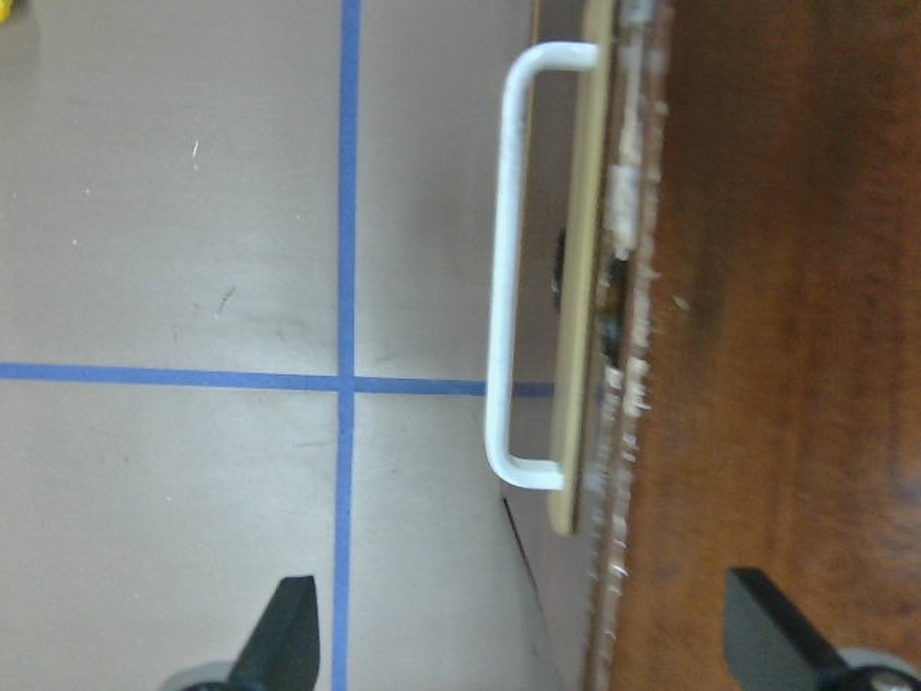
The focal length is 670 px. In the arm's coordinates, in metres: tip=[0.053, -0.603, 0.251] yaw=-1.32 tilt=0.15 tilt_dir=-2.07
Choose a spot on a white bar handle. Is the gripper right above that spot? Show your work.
White bar handle: pixel (500, 288)
Where the gripper would land: (439, 351)
Gap right in the image: about 0.016 m
Gap up in the image: about 0.057 m
Image right, in the arm's axes = (cos(yaw), sin(yaw)) = (cos(-1.32), sin(-1.32)) = (0.248, -0.969)
Image up, in the arm's axes = (-sin(yaw), cos(yaw)) = (0.969, 0.248)
Move = gap right * image right + gap up * image up = 0.016 * (0.248, -0.969) + 0.057 * (0.969, 0.248) = (0.059, -0.001) m
New position = tip + move = (0.053, -0.603) + (0.059, -0.001) = (0.112, -0.604) m
Length of the move = sqrt(0.059^2 + (-0.001)^2) = 0.059 m
Lined up (within 0.02 m)? 0.059 >= 0.02, so no
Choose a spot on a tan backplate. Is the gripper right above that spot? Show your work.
Tan backplate: pixel (579, 288)
Where the gripper would land: (439, 351)
Gap right in the image: about 0.037 m
Gap up in the image: about 0.061 m
Image right, in the arm's axes = (cos(yaw), sin(yaw)) = (cos(-1.32), sin(-1.32)) = (0.248, -0.969)
Image up, in the arm's axes = (-sin(yaw), cos(yaw)) = (0.969, 0.248)
Move = gap right * image right + gap up * image up = 0.037 * (0.248, -0.969) + 0.061 * (0.969, 0.248) = (0.068, -0.021) m
New position = tip + move = (0.053, -0.603) + (0.068, -0.021) = (0.121, -0.624) m
Length of the move = sqrt(0.068^2 + (-0.021)^2) = 0.071 m
Lined up (within 0.02 m)? 0.071 >= 0.02, so no
